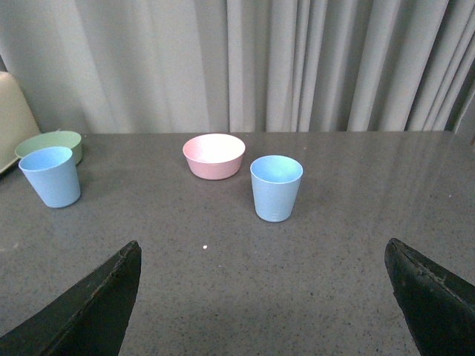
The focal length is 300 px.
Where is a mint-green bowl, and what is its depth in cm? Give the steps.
Pixel: (63, 139)
Edges: (22, 142), (81, 148)
Size in the image = √((81 − 22)² + (148 − 142)²) = 59 px
Actual size ≈ 12.9 cm
Depth = focal length × actual size ÷ size in the image = 300 × 12.9 ÷ 59 = 65.6 cm
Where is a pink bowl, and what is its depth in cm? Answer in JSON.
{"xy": [213, 155], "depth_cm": 62.5}
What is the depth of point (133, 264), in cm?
9.2
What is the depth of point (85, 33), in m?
0.60
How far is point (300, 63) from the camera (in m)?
0.63
